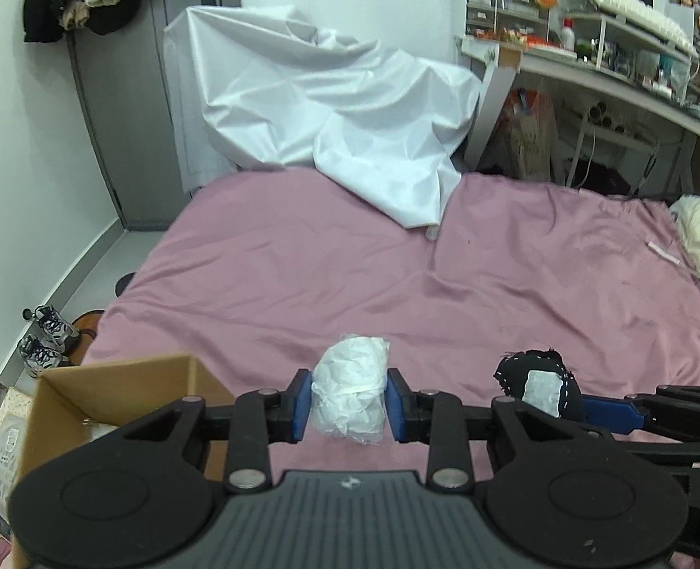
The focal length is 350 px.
The actual distance between the white sheet near 334,108 and point 270,248 is close to 38.5 centimetres.
Looking at point 282,232 and the white sheet near 334,108, what sits nearer the lens is point 282,232.
Taking depth into account, point 514,27 and point 244,89 are 64.7 centimetres apart.
The camera is separated from point 244,89 by 57.8 centimetres.
The distance between the lens and point 378,176 is 50.8 centimetres.
Of point 270,248 and point 591,53, the one sitting further away is point 591,53.
Measured from the camera, point 224,416 is 9.1 centimetres away.
